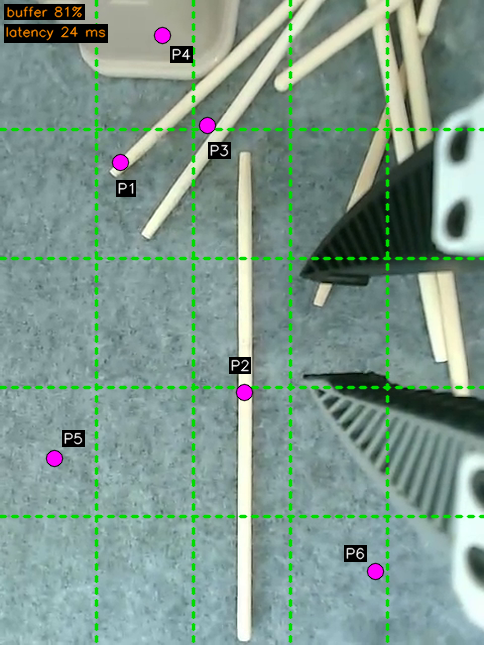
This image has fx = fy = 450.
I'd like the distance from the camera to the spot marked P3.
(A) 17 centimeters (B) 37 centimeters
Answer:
A
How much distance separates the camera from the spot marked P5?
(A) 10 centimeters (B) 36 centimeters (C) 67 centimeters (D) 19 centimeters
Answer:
D
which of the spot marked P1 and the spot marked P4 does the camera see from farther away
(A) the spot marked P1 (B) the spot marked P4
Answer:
A
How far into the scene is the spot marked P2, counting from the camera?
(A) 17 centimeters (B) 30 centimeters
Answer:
A
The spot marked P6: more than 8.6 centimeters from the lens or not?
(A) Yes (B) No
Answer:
A
